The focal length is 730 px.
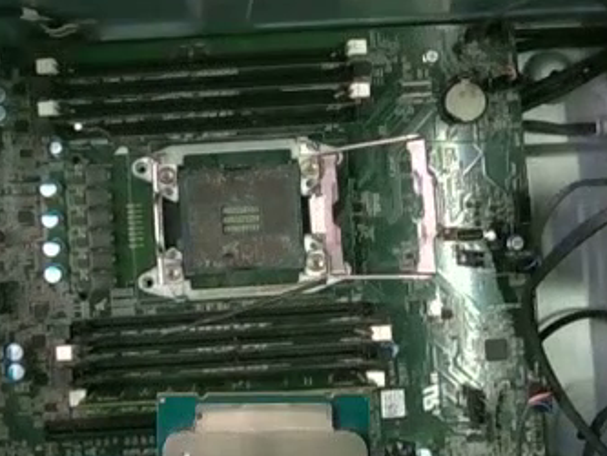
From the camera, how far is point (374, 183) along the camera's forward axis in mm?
364

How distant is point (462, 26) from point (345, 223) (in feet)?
0.379

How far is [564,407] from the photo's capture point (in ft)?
1.190

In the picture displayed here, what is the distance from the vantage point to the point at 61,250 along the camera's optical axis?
1.121ft

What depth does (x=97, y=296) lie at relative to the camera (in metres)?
0.347

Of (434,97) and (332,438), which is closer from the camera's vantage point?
(332,438)

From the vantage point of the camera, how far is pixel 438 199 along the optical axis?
368mm

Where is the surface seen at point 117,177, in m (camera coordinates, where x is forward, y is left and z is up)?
(0.348, 0.092, 0.025)

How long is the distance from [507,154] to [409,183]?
52 millimetres

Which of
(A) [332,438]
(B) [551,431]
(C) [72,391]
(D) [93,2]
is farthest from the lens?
(B) [551,431]

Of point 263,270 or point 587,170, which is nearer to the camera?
point 263,270

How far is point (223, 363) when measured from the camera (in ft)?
1.152

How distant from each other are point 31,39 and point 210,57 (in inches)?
3.42

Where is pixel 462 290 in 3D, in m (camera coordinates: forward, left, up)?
(0.370, -0.077, -0.031)

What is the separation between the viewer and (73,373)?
1.084 ft

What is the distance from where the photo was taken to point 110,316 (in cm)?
34.6

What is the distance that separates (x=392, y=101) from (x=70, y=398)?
21.2 cm

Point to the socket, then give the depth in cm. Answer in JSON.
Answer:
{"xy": [241, 221], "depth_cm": 35.3}
